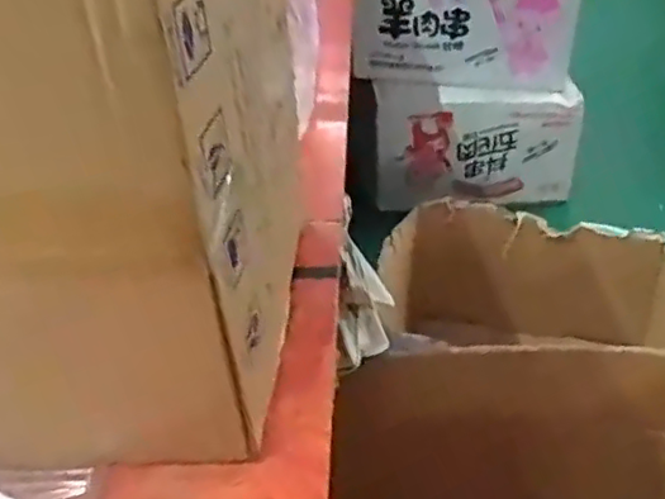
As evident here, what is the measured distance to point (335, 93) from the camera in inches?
40.88

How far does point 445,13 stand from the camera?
1772 mm

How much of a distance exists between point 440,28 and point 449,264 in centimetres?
59.7

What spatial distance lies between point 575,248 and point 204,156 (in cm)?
114.6

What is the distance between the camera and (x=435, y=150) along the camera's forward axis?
1.88 m

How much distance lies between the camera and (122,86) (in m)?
0.38

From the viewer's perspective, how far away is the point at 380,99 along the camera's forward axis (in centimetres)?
181.4

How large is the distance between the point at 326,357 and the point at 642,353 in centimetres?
57.4

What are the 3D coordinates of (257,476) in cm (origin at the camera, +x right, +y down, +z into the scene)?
(-4.9, 16.1, 54.7)

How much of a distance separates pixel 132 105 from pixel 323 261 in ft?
1.28

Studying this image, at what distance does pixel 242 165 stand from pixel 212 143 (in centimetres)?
5.5

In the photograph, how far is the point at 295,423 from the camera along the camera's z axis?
582mm

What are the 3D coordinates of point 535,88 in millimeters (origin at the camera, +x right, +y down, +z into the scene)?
(515, -411, 1872)

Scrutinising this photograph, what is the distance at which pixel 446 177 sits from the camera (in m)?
1.91

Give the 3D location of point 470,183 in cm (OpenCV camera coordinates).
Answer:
(36.1, -17.3, 193.1)

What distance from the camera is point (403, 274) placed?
57.63 inches

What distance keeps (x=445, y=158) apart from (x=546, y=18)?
16.31 inches

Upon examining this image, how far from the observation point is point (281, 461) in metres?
0.56
